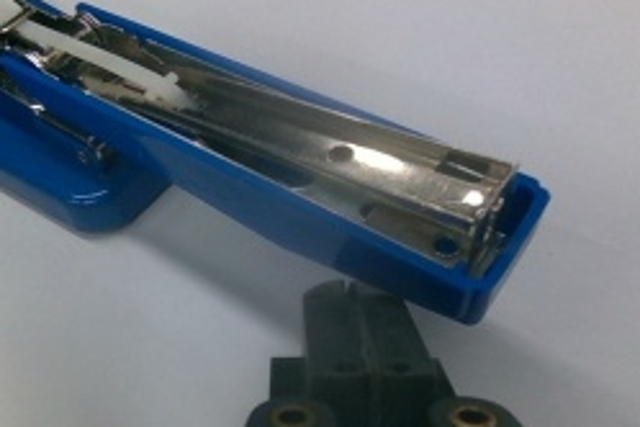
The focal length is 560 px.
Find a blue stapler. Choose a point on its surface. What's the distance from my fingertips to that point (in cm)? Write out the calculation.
Where the fingertips would meet: pixel (341, 325), depth ≈ 11.2 cm
Blue stapler: pixel (75, 106), depth ≈ 11.7 cm
Ahead = object depth - fingertip depth = 11.7 - 11.2 = 0.5 cm
Right of the fingertips ≈ -5.5 cm
Down from the fingertips ≈ -4.5 cm
Total distance = sqrt(ahead^2 + right^2 + down^2) = sqrt(0.5^2 + (-5.5)^2 + (-4.5)^2) = 7.1 cm
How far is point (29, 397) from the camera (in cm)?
11.4
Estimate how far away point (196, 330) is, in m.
0.120
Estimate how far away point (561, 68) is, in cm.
15.7
